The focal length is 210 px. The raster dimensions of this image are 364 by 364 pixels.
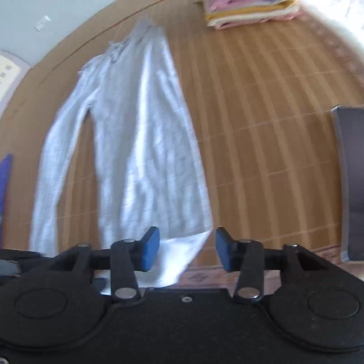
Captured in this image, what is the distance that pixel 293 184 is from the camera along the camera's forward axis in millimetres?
197

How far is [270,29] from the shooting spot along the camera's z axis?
0.912 ft

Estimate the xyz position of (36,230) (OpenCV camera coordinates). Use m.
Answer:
(-0.319, 0.104, 0.362)

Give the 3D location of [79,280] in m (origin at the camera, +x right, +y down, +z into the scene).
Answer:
(-0.036, 0.034, 0.059)

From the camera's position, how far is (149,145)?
293 millimetres

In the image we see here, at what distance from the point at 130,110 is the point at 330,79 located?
322 millimetres

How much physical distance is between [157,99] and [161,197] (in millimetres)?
163

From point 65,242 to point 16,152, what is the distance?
52.3 cm

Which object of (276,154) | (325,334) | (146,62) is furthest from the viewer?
(146,62)

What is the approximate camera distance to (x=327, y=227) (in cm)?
16.7

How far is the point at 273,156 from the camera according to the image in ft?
0.709

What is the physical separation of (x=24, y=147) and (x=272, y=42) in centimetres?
74.1

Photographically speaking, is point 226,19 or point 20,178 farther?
point 20,178

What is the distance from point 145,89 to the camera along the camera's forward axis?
33.9 cm

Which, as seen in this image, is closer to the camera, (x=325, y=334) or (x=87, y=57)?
(x=325, y=334)

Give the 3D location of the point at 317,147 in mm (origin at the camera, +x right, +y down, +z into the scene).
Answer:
(153, -41, 196)

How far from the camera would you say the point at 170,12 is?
0.457 metres

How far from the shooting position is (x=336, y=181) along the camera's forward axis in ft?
0.575

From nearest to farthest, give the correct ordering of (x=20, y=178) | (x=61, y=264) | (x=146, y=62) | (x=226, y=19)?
(x=61, y=264), (x=226, y=19), (x=146, y=62), (x=20, y=178)

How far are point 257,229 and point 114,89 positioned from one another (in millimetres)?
376

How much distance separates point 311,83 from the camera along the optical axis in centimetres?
21.8

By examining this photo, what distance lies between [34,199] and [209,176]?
0.412 metres
